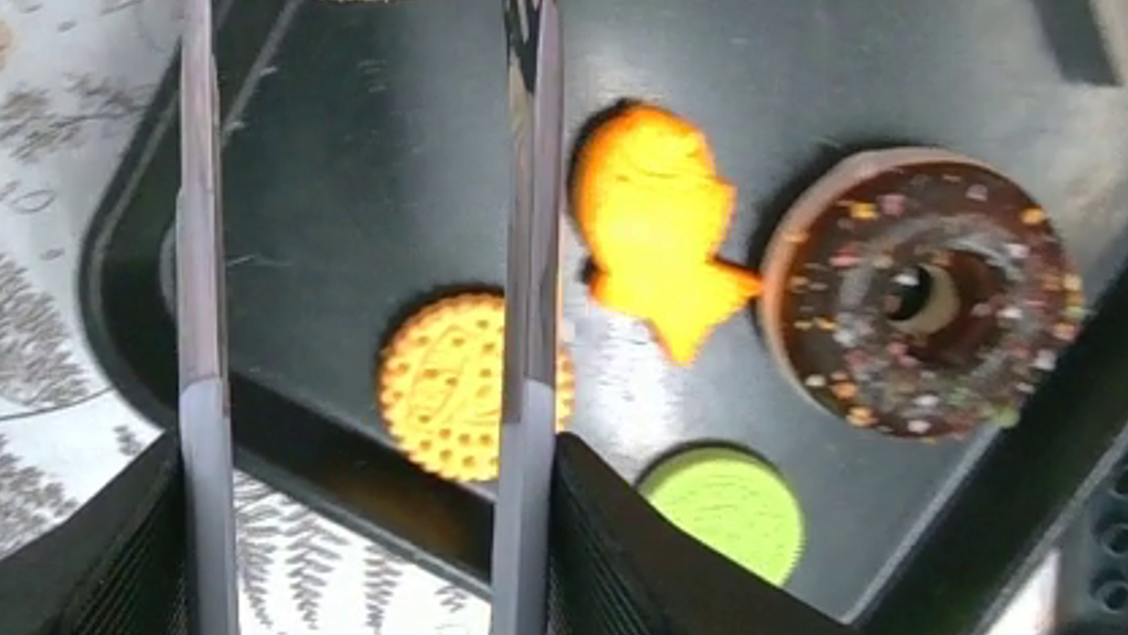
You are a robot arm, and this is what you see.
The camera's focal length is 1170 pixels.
Shove the orange fish-shaped sweet away from the orange cookie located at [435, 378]: does it go right or left in this picture?
(A) right
(B) left
-> (A) right
Trimming the picture strip by strip from its bottom, does the orange fish-shaped sweet survive longer than the orange cookie?
(A) no
(B) yes
-> (B) yes
If you cropped inward from the right edge of this photo, which would be cut off first, the orange fish-shaped sweet or the orange cookie?
(A) the orange cookie
(B) the orange fish-shaped sweet
-> (B) the orange fish-shaped sweet
Which is nearer to bumping into the bottom border of the picture: the orange cookie or the orange fish-shaped sweet?
(A) the orange fish-shaped sweet
(B) the orange cookie
-> (B) the orange cookie
